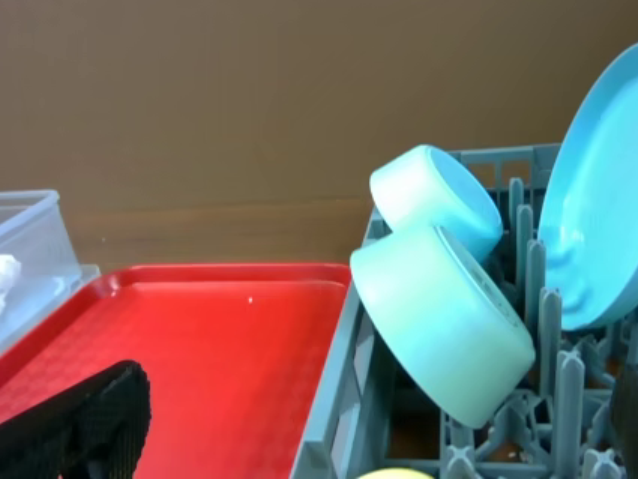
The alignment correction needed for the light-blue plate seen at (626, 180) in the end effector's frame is 169 mm right and 51 mm down.
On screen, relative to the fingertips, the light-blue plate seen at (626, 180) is higher.
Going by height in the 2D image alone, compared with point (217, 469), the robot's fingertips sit higher.
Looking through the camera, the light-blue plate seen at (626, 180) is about 334 mm away.
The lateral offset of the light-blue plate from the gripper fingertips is 169 mm right.
